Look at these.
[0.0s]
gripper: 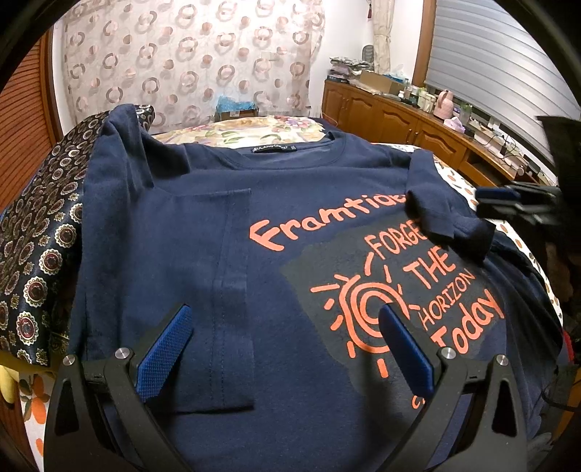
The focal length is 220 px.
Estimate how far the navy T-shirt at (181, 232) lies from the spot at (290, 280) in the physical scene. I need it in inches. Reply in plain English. Between the spot at (290, 280) and the navy T-shirt at (181, 232), the distance is 4 in.
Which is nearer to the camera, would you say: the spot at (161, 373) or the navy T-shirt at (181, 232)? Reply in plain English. Looking at the spot at (161, 373) and the navy T-shirt at (181, 232), what sits nearer the lens is the spot at (161, 373).
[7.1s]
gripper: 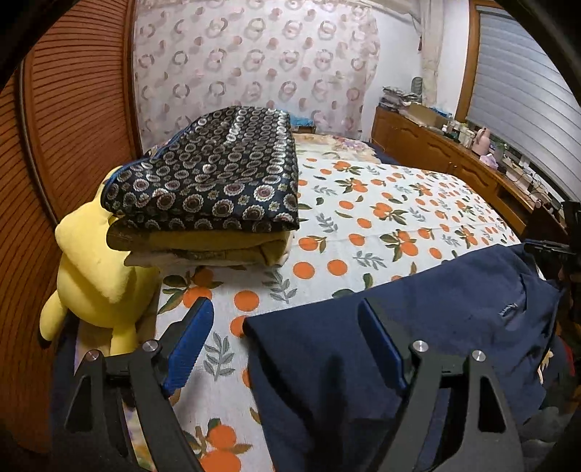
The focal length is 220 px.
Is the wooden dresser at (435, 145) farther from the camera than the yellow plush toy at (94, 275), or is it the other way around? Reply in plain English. Of the wooden dresser at (435, 145) and the yellow plush toy at (94, 275), the one sitting further away is the wooden dresser.
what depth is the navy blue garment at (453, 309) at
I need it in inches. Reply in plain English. In camera coordinates, the navy blue garment at (453, 309) has a depth of 7 in.
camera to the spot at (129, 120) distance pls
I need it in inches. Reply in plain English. From where the picture was taken, the spot at (129, 120) is about 31 in away.
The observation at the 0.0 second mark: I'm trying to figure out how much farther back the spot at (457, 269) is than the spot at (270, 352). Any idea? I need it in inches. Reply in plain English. Relative to the spot at (270, 352), the spot at (457, 269) is further back by 2 in.
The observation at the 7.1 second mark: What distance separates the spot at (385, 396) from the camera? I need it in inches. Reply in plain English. The spot at (385, 396) sits 5 in from the camera.
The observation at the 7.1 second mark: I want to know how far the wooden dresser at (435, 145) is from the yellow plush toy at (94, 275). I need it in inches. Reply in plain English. Taking depth into account, the wooden dresser at (435, 145) and the yellow plush toy at (94, 275) are 78 in apart.
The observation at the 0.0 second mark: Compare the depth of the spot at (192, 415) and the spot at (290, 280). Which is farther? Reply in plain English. As for the spot at (192, 415) and the spot at (290, 280), the farther away is the spot at (290, 280).
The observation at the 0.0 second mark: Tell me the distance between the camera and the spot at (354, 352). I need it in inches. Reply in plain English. The distance between the camera and the spot at (354, 352) comes out to 5 in.
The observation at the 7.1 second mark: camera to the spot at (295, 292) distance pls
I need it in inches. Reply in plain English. In camera coordinates, the spot at (295, 292) has a depth of 8 in.
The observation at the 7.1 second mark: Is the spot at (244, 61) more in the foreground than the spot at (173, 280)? Nope.
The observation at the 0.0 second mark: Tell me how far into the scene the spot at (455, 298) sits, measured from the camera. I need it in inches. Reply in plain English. The camera sees the spot at (455, 298) at a depth of 6 in.
